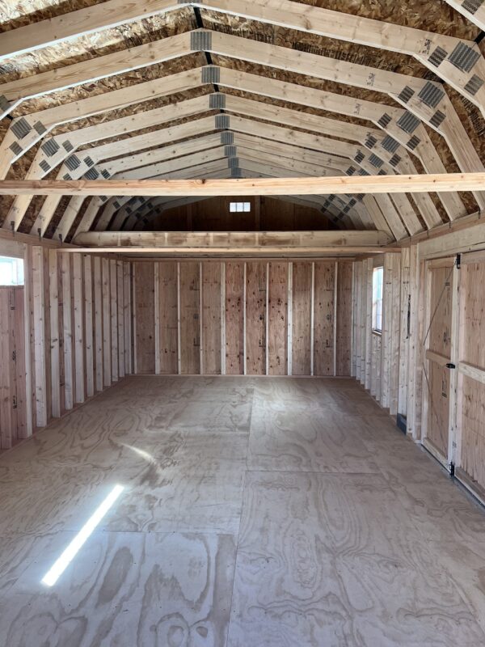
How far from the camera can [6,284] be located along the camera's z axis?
5367mm

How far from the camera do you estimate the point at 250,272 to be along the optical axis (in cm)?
960

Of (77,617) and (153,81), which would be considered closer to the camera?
(77,617)

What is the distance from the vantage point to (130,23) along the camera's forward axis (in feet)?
11.3

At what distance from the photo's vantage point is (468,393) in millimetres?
4305

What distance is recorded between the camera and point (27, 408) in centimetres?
566

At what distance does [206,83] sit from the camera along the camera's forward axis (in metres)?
4.46

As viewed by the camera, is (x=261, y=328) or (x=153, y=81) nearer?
(x=153, y=81)

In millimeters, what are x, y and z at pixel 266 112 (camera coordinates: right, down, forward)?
(266, -2356, 5012)

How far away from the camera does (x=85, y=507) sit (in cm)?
383

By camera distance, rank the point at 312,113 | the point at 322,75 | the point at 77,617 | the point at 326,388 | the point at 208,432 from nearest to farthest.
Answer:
the point at 77,617 < the point at 322,75 < the point at 312,113 < the point at 208,432 < the point at 326,388

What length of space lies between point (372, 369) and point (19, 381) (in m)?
5.67

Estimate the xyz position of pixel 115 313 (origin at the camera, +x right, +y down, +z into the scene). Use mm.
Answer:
(-2508, -199, 8859)

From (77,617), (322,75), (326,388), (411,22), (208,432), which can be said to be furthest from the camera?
(326,388)

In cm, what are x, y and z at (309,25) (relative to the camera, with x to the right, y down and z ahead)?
(48, -213, 322)

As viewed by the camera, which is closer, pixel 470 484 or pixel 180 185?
pixel 180 185

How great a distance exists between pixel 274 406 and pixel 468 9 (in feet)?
18.6

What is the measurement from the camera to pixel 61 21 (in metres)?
3.16

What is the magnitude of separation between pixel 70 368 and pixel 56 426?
43.9 inches

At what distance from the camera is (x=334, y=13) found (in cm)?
315

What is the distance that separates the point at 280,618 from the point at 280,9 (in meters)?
3.94

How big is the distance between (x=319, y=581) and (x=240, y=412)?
4.04 meters

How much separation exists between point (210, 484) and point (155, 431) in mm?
1880
